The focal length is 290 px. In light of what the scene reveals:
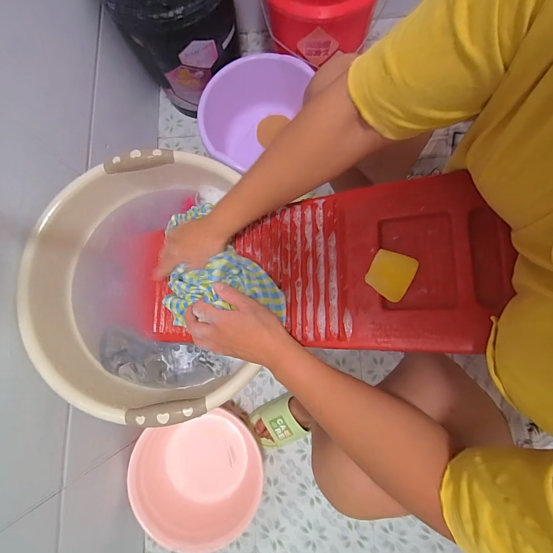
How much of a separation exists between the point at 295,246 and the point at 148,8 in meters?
0.656

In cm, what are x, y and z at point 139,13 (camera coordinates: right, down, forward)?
(-29.8, -57.3, 64.1)

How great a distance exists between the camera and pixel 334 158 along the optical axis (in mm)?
313

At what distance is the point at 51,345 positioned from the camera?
471mm

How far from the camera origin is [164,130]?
1.013 meters

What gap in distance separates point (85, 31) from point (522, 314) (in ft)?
3.579

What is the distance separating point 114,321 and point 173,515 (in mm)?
555

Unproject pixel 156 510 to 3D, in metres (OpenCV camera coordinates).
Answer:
(-0.293, 0.573, 0.721)

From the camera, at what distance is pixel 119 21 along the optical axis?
0.697 metres

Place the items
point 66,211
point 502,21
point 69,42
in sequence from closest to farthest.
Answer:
point 502,21, point 66,211, point 69,42

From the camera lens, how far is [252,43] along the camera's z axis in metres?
1.050

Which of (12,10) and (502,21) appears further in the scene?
(12,10)

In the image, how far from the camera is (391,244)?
0.359m

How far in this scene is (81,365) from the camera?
48.3 cm

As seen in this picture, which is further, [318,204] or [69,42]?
[69,42]

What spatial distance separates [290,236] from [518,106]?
25.5 centimetres

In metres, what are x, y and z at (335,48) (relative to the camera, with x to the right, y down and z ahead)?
(0.153, -0.587, 0.759)

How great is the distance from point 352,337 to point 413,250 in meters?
0.124

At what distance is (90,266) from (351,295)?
443mm

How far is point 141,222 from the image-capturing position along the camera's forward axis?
1.788 feet

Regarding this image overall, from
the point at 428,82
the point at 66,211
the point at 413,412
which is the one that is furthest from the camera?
the point at 66,211

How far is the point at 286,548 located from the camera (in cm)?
77.7

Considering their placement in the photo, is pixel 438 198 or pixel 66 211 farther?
pixel 66 211
